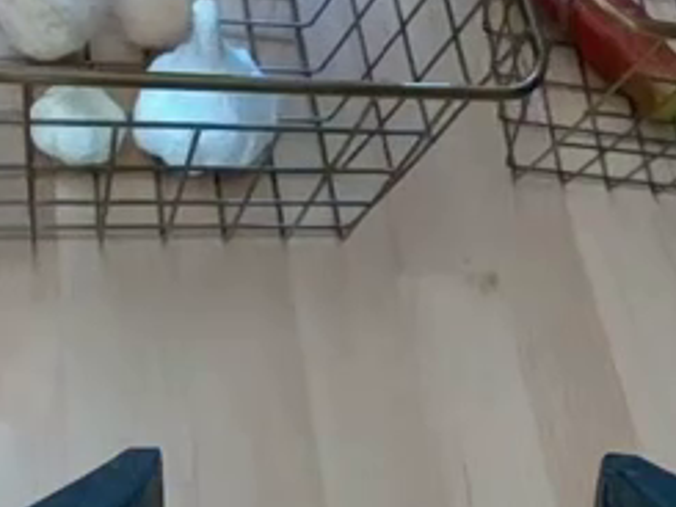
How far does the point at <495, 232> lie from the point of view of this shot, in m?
0.40 metres from the camera.
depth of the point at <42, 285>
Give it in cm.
Maybe 33 centimetres.
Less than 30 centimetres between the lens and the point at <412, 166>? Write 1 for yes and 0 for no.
0
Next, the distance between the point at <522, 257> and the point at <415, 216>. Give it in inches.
approx 2 inches
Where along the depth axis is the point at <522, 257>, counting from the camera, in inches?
The point at <522, 257> sits about 16 inches away.
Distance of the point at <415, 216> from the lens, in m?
That's 0.40 metres.
